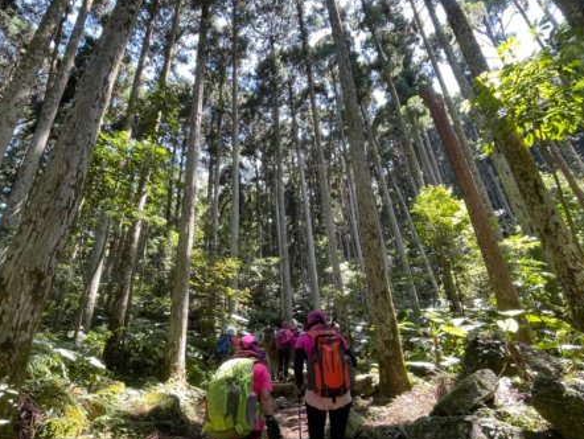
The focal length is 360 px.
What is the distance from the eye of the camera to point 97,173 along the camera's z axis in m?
6.91

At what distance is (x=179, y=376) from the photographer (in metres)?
7.92

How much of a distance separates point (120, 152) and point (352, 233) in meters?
23.1

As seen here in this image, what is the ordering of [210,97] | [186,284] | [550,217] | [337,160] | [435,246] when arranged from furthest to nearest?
[337,160] → [210,97] → [435,246] → [186,284] → [550,217]

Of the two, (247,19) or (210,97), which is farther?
(210,97)

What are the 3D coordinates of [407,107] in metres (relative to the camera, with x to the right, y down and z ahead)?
(6.52, -6.23, 21.17)

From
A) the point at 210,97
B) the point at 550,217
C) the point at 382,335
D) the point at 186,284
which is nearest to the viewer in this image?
the point at 550,217

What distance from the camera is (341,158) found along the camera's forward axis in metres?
26.4

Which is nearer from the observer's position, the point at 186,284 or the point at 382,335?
the point at 382,335

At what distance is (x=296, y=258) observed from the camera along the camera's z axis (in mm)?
35294

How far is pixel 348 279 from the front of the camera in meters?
21.7

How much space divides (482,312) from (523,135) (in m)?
3.50

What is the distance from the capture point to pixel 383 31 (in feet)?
64.9

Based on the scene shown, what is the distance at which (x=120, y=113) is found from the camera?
1831 cm

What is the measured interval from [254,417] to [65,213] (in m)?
3.01

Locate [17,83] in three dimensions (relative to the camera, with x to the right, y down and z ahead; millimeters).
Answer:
(-6072, -2962, 8027)

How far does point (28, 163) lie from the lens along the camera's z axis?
8.61 m

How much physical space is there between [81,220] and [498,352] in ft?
32.8

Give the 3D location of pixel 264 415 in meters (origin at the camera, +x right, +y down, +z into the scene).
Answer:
(-0.25, 1.79, 3.13)

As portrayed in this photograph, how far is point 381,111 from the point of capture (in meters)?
22.7

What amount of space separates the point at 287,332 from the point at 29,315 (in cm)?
765

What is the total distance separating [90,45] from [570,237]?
59.7ft

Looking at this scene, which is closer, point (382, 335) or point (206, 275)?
point (382, 335)
